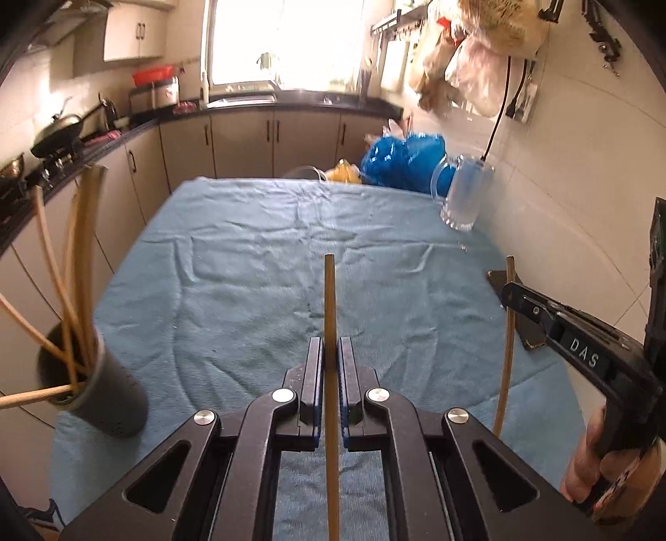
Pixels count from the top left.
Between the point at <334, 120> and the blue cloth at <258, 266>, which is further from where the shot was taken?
Probably the point at <334, 120>.
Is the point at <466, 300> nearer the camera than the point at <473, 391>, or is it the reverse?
The nearer one is the point at <473, 391>.
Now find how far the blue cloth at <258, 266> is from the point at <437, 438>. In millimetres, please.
The distance is about 315 millimetres.
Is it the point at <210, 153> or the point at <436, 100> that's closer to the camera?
It's the point at <436, 100>.
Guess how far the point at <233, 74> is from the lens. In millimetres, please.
Estimated at 1396 millimetres.
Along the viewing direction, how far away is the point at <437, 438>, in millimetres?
Depth: 60 millimetres.
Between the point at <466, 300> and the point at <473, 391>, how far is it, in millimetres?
Somewhere around 147 millimetres.
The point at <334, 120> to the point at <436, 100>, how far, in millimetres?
Around 607 millimetres.
